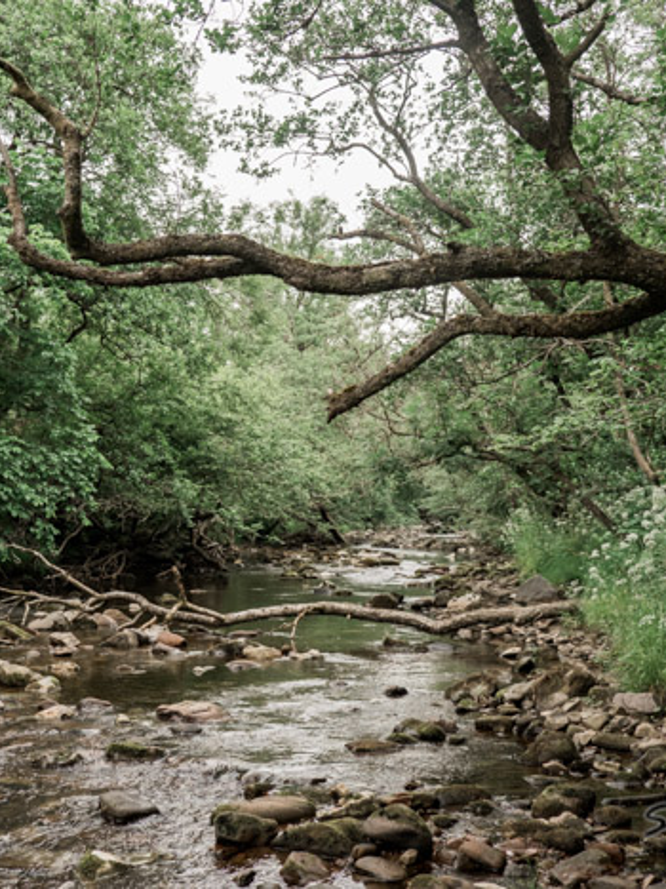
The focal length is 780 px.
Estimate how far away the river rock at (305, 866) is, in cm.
545.7
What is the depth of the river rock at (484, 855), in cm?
548.4
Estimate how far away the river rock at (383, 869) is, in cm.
544.5
